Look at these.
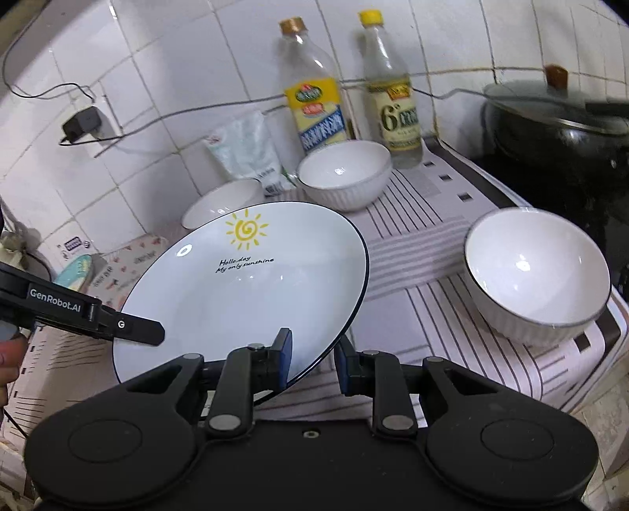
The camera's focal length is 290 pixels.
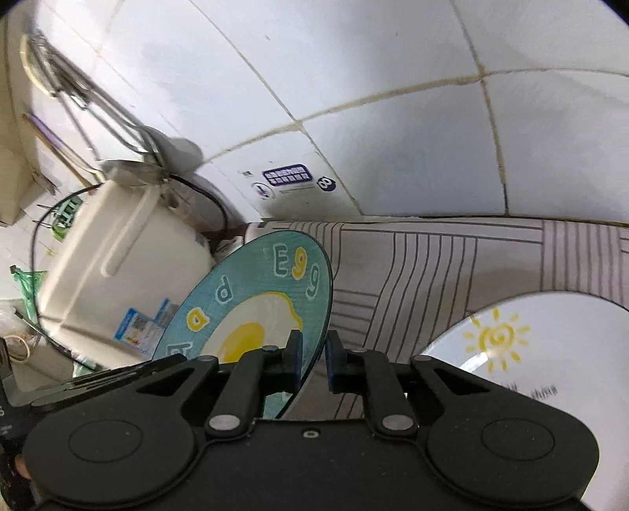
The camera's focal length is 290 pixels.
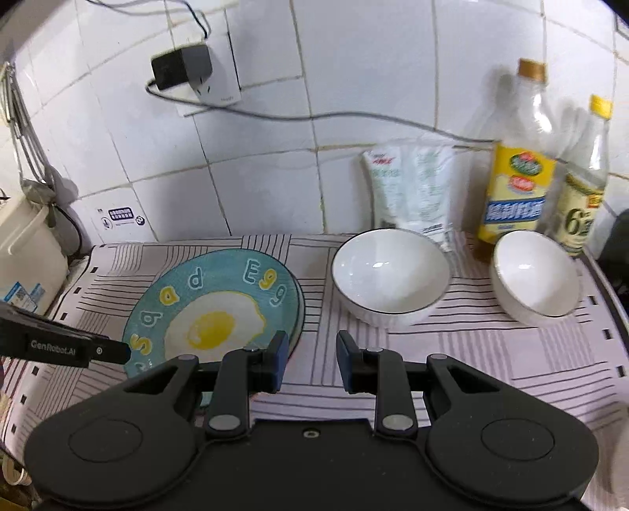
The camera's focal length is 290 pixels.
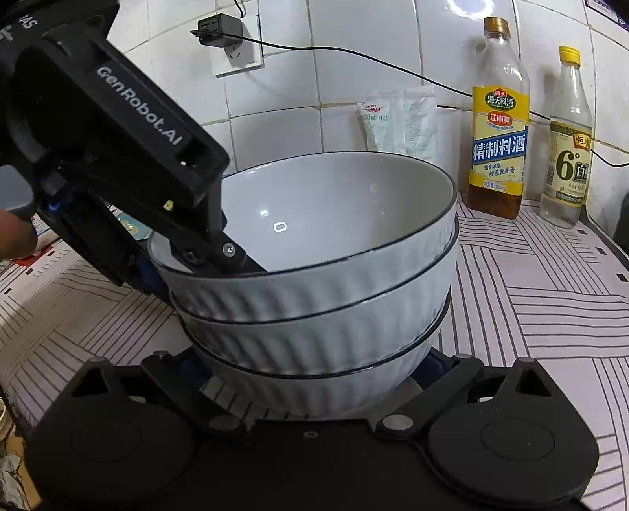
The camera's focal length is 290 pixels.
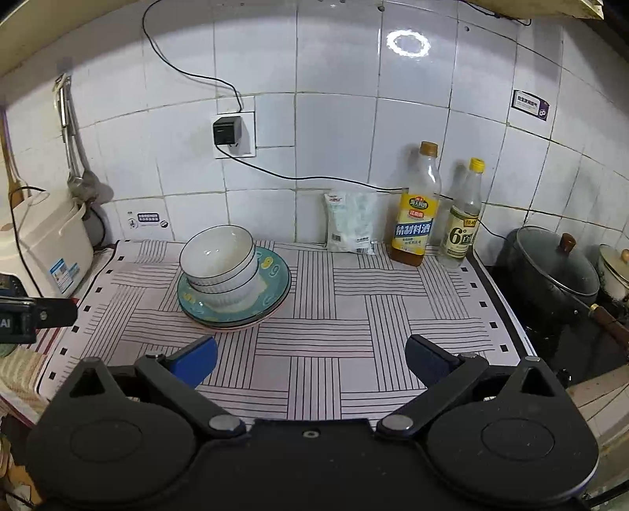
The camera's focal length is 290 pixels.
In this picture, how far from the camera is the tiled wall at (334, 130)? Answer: Around 51.1 centimeters
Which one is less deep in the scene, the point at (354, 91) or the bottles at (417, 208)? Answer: The point at (354, 91)
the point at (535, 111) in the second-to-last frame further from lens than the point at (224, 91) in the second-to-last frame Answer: No
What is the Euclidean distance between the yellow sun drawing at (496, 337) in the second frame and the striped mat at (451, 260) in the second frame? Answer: Around 8.8 centimeters
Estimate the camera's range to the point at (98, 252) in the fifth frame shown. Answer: Around 61.5 centimeters
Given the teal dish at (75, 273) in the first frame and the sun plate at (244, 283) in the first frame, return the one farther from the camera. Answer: The teal dish
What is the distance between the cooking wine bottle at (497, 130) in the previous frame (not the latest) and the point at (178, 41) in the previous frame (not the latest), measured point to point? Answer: Around 51.8 centimeters
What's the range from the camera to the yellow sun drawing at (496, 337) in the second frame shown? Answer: Around 14.3 centimeters
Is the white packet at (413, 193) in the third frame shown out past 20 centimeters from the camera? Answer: Yes
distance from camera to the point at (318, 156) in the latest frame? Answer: Around 54.7 centimeters
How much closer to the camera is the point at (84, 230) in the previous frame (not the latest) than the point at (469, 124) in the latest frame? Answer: 38.1 centimeters
